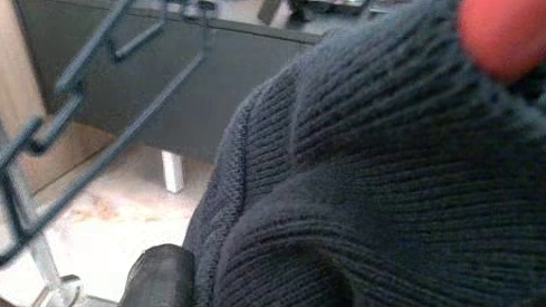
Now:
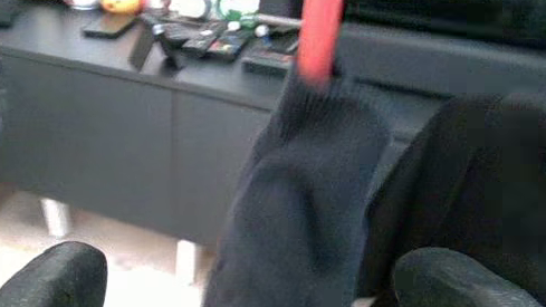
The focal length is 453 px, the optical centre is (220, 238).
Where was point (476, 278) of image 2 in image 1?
on the gripper
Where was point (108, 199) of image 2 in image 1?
hidden
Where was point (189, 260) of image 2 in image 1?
hidden
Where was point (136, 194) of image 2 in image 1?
hidden
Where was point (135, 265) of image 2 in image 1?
hidden
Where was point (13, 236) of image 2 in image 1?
[134, 190]
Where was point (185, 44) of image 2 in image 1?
out of view
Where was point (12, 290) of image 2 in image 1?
on the gripper
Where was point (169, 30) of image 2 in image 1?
out of view
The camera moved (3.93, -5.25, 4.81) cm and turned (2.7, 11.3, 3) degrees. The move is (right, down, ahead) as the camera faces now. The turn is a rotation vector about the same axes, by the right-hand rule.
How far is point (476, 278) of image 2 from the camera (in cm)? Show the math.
In image 1: it moves with the camera, so can't triangulate
Depth by eye ≈ 8.1 cm
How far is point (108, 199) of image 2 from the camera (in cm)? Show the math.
In image 1: hidden, so can't triangulate
Depth by eye ≈ 87.8 cm
